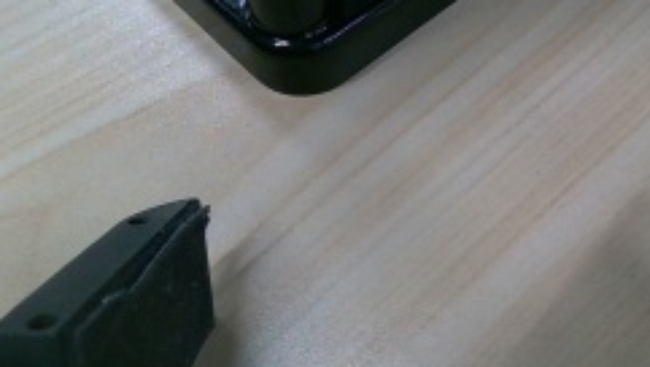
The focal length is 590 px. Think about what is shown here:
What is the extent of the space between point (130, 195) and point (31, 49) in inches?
1.81

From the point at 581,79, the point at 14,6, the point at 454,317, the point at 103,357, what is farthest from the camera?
the point at 14,6

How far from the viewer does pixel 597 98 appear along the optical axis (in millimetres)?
117

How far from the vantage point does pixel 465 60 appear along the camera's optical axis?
0.408 ft

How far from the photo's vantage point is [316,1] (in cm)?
11.3

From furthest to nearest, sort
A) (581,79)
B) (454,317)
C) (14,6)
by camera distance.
(14,6) → (581,79) → (454,317)

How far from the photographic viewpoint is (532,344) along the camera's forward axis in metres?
0.095

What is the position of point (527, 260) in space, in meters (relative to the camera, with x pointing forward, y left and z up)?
(0.102, -0.037, -0.014)

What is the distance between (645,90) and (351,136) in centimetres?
6.3

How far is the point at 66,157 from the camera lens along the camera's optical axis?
12.2 cm

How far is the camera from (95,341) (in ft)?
0.204

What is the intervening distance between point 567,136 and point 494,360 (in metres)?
0.048

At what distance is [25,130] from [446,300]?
91 mm

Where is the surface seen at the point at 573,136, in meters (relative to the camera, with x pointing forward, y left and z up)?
(0.113, -0.050, 0.010)

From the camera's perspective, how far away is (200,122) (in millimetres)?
123

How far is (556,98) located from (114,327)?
9.4 centimetres

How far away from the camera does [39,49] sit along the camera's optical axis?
0.447 ft

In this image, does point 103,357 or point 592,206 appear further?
point 592,206

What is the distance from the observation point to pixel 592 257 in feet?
0.331

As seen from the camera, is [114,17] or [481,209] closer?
[481,209]

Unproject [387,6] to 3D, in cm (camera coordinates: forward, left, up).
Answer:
(12.0, -1.3, 3.6)

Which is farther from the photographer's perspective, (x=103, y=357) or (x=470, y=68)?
(x=470, y=68)

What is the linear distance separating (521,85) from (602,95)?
0.056ft
